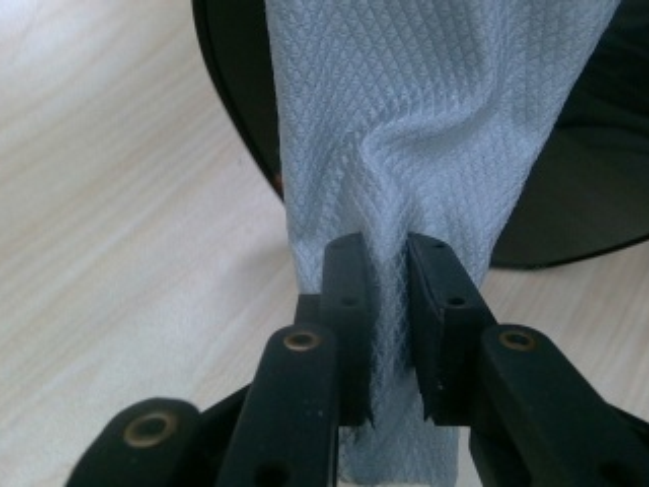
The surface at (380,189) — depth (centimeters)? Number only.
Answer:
10
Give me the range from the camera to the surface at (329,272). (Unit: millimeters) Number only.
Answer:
87
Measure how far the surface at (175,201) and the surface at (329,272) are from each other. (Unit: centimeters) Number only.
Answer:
14
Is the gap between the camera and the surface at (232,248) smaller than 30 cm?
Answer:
yes
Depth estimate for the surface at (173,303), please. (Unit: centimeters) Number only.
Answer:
19
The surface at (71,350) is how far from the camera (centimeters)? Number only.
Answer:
18
